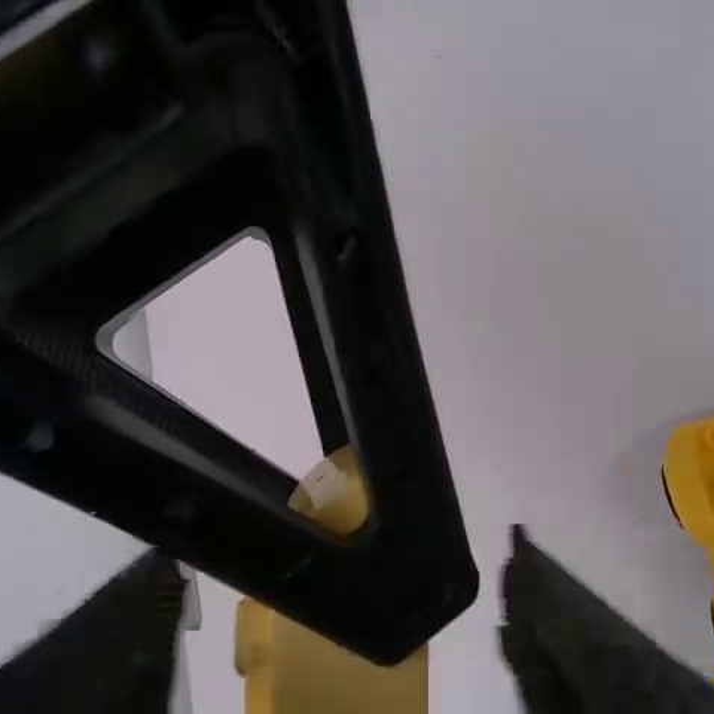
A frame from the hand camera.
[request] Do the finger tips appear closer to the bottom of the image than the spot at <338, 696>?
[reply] No.
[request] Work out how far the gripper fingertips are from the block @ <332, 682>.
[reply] 1.6 cm.
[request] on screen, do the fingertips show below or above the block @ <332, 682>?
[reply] Above.
